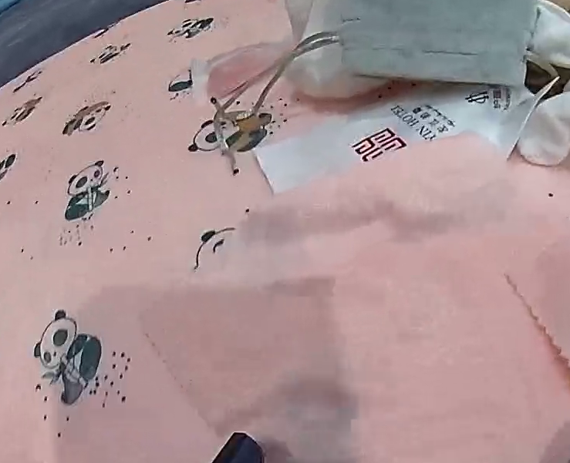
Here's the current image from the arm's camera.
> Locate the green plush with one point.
no green plush visible
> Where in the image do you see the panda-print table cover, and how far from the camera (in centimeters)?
<24, 235>, 20.7 centimeters
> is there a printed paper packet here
yes
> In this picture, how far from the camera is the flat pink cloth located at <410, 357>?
12.1 centimeters
